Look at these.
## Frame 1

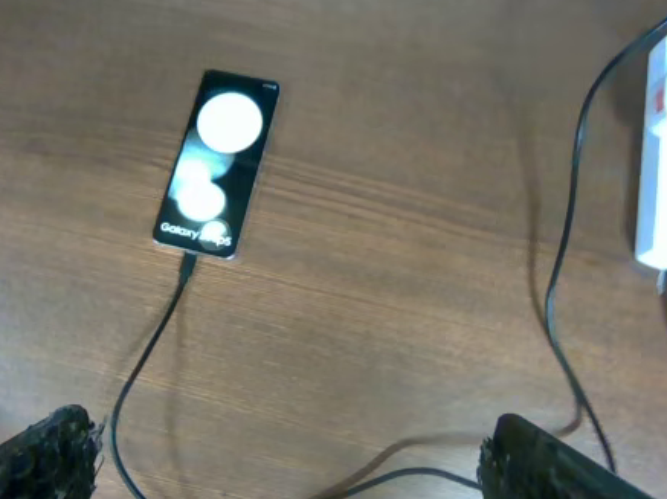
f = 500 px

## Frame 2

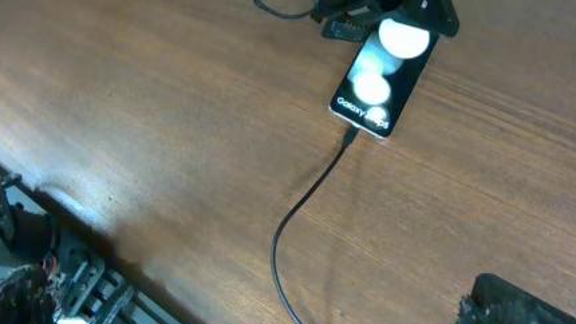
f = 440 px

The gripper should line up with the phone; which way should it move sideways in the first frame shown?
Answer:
left
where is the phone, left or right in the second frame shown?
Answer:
right
